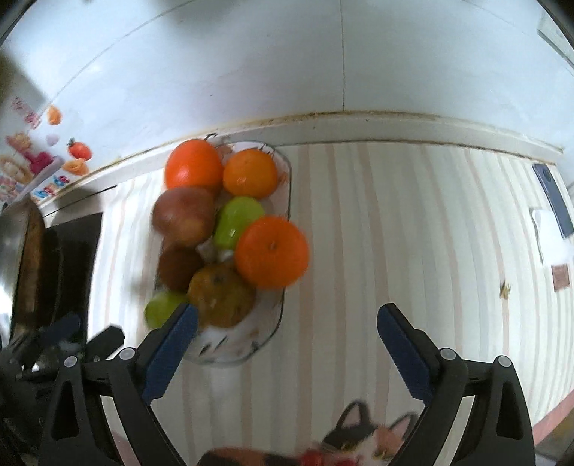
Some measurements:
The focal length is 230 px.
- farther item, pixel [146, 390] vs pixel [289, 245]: pixel [289, 245]
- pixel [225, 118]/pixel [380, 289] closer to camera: pixel [380, 289]
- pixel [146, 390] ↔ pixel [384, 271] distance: 9.3 inches
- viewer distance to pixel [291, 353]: 8.6 inches
